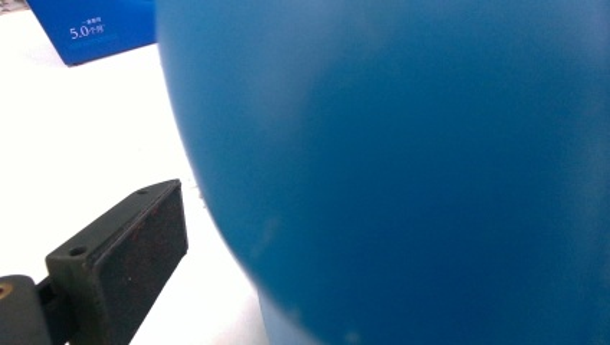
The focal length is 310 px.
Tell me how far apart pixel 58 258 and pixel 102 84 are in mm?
319

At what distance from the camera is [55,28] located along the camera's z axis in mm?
312

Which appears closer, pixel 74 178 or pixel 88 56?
pixel 74 178

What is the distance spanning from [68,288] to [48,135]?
0.870 feet

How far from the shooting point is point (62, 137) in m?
0.258

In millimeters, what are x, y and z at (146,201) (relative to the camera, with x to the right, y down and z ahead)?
(-41, 8, 81)

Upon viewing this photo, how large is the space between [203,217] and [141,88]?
0.599ft

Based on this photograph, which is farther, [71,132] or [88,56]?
[88,56]

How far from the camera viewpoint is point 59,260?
0.194 ft

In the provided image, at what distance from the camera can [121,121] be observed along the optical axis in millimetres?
271

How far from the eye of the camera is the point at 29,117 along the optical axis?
0.277 meters

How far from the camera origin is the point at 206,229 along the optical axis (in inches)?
7.64

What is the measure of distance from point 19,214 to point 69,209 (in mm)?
31

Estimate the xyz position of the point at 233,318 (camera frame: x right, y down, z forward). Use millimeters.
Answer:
(-36, 74, 157)

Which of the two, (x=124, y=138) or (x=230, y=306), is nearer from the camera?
(x=230, y=306)

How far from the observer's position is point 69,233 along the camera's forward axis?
0.193 meters

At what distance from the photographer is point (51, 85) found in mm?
314
